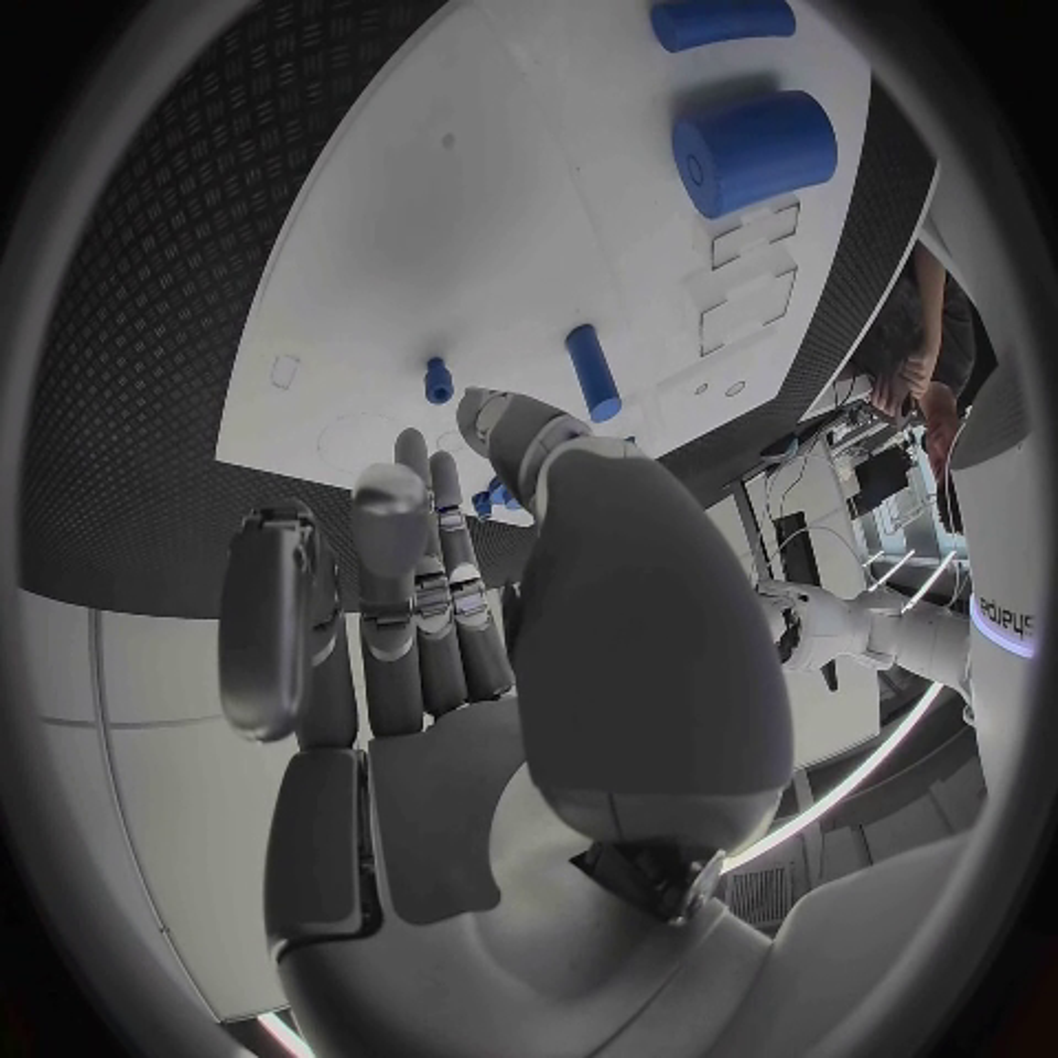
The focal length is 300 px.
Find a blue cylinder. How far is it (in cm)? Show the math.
Location: (594, 373)
Edges: (577, 326), (609, 418)
Size in the image = √((609 - 577)² + (418 - 326)²) = 97 px
Actual size ≈ 4.3 cm
Depth = focal length × actual size / size in the image = 300 × 4.3 / 97 = 13.3 cm
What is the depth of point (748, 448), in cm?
48.8
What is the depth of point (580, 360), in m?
0.134
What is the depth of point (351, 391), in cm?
13.7
